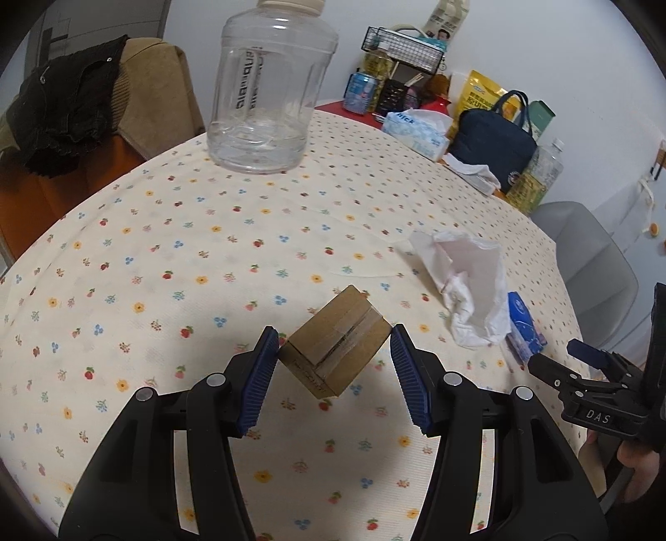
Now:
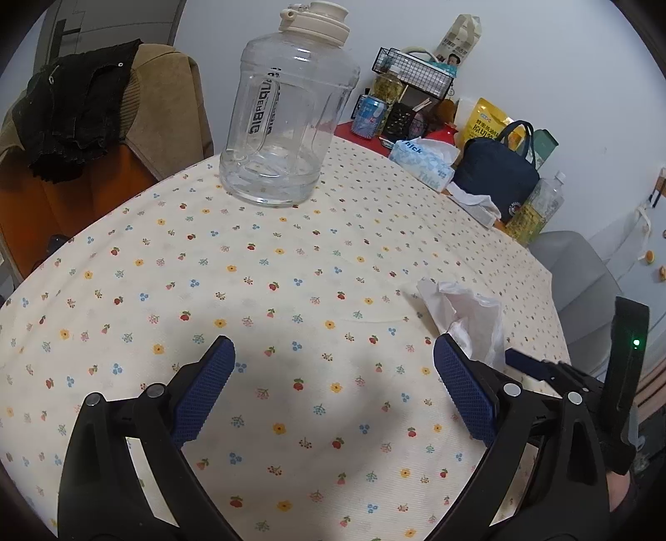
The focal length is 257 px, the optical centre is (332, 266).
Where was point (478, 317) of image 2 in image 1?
[478, 270]
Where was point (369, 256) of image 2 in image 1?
[359, 215]
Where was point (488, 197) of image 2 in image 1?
[486, 166]
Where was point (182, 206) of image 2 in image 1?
[170, 178]
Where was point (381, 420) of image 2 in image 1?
[375, 380]
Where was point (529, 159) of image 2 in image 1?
[525, 129]
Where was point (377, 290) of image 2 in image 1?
[368, 246]
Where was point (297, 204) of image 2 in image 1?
[286, 170]
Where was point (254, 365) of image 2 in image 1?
[235, 319]
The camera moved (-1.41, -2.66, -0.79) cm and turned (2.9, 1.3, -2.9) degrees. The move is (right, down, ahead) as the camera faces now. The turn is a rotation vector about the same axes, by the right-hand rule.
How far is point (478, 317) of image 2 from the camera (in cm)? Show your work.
Match in image 1: (478, 270)
Lens distortion: too large to triangulate
Depth: about 18.4 cm
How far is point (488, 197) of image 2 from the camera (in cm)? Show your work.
Match in image 1: (486, 166)
Lens distortion: too large to triangulate
Depth: about 54.9 cm
